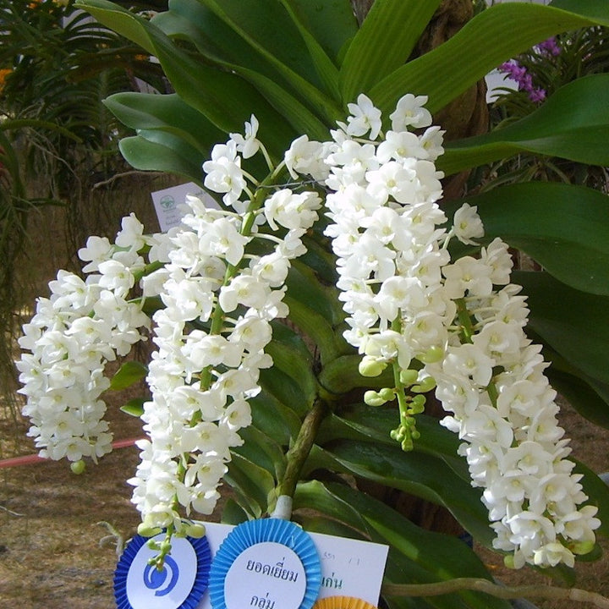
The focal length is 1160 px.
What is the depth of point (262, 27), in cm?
119.9
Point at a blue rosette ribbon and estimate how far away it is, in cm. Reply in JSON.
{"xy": [163, 581], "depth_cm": 104.9}
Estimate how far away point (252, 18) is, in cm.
119.6
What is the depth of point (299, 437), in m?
1.141
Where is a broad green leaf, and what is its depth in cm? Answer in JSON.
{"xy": [408, 478], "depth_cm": 112.8}
